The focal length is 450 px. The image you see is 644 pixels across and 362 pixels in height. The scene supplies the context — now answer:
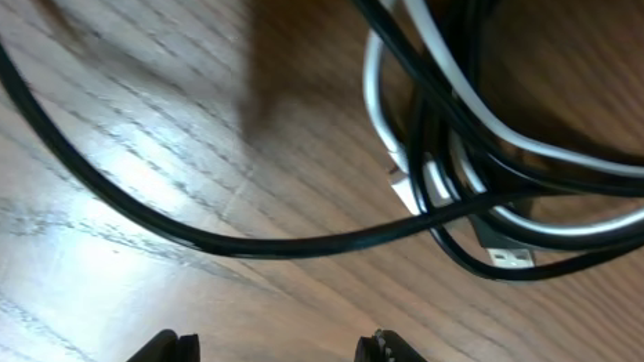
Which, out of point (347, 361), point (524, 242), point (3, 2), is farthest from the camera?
point (347, 361)

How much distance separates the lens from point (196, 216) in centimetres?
13.0

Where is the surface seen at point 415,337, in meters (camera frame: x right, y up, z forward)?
(0.035, -0.059, 0.170)

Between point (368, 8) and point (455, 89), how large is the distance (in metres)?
0.028

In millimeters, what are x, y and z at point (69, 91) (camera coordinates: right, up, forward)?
(-62, 22, 106)

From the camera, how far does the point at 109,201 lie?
0.400 ft

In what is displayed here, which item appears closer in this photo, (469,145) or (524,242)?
(469,145)

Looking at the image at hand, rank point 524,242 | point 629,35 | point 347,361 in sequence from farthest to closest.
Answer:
point 347,361 > point 524,242 > point 629,35

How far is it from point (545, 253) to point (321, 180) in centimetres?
8.1

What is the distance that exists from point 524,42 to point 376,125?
0.040 meters

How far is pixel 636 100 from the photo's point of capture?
127mm

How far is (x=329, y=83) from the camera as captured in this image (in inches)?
4.48

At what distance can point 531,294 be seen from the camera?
16.4 cm

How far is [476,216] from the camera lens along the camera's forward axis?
0.138 metres

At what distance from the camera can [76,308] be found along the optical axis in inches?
5.65

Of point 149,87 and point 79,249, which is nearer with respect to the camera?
point 149,87

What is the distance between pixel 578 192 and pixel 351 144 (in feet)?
0.228

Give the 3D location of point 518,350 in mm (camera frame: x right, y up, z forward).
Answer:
(77, -67, 181)

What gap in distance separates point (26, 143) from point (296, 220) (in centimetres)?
7.7

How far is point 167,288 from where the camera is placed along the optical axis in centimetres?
14.3

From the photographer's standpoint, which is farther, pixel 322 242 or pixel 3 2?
pixel 322 242

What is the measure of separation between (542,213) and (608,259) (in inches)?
1.32

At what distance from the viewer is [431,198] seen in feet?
0.436
